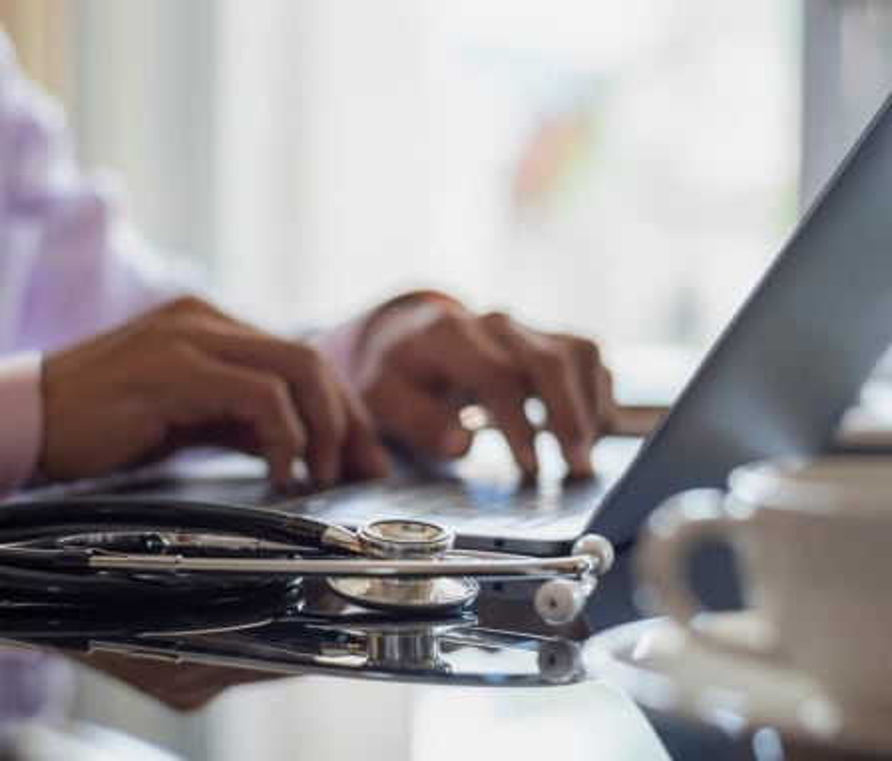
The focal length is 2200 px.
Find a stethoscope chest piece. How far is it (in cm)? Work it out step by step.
Position in the image: (407, 588)
Opposite edges: (329, 578), (478, 584)
Size in the image = sqrt((478 - 329)^2 + (584 - 578)^2) = 149 px
Actual size: about 4.5 cm
Distance from the camera = focal length * actual size / size in the image = 2200 * 4.5 / 149 = 66.4 cm
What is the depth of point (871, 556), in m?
0.635
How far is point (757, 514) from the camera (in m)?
0.665
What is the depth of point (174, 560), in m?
0.662
